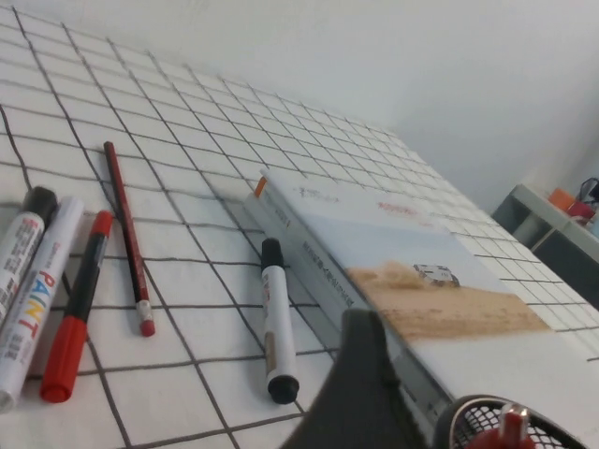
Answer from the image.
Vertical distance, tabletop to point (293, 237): 0.018 m
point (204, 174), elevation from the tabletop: 0.000 m
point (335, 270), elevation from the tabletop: 0.028 m
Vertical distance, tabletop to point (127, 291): 0.000 m
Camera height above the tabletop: 0.189 m
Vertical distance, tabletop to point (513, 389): 0.036 m
